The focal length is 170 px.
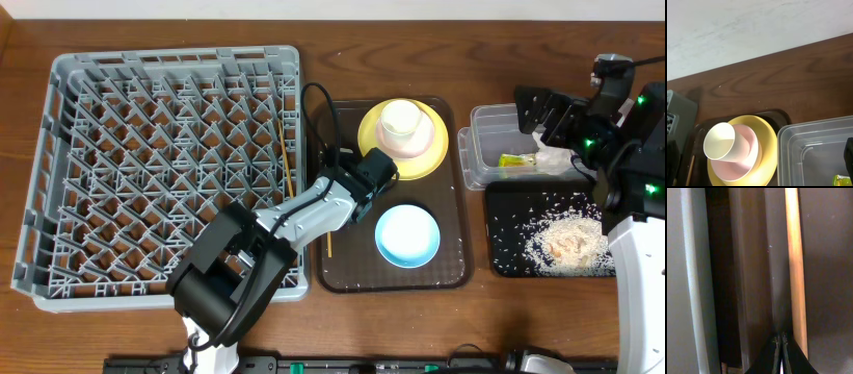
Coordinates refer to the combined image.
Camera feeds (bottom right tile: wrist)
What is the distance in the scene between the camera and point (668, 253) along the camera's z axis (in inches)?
2.69

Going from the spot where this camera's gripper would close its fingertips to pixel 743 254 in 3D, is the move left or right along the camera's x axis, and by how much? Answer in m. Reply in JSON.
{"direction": "left", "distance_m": 0.018}

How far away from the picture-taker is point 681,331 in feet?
0.232

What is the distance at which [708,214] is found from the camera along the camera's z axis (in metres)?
0.101

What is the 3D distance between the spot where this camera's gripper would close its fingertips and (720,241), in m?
0.065

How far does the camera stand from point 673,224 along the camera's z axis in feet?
0.232

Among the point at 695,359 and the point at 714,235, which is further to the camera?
the point at 714,235

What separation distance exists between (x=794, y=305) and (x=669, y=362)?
0.058m

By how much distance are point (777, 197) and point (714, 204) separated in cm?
3.7

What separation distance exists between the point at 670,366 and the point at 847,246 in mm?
92

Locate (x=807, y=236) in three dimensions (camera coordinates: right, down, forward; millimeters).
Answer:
(25, -23, 86)

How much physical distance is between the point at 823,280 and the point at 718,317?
0.065 m

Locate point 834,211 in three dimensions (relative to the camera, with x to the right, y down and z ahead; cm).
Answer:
(3.7, -3.5, 8.0)

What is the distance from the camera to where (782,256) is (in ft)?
0.285

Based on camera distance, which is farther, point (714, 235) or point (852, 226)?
point (714, 235)

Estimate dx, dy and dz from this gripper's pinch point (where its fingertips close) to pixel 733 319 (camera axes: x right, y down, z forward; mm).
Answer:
(-25, -11, 5)

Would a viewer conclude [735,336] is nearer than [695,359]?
No

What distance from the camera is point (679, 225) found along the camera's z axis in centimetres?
7.3

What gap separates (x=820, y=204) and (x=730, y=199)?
0.048 meters

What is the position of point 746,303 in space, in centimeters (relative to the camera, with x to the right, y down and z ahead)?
(-0.6, 1.1, 8.4)

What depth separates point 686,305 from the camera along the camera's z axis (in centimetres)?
7.3

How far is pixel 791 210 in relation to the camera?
8.4 centimetres

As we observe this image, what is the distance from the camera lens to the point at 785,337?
0.271ft
